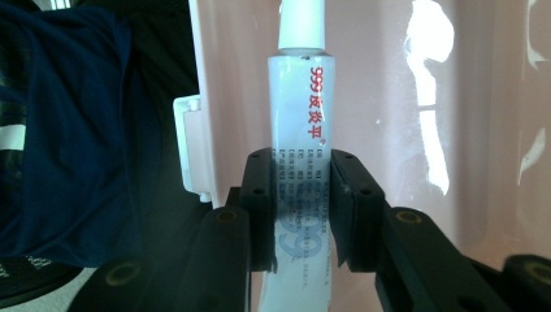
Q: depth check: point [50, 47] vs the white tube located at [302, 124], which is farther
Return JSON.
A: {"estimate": "point [50, 47]"}
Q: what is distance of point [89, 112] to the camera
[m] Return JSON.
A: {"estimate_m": 0.296}
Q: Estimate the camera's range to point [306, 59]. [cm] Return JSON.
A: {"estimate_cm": 8.9}
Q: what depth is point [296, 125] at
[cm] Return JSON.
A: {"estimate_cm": 9.4}
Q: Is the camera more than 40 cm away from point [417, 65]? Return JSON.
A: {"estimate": false}
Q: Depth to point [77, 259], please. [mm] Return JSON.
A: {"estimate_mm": 378}
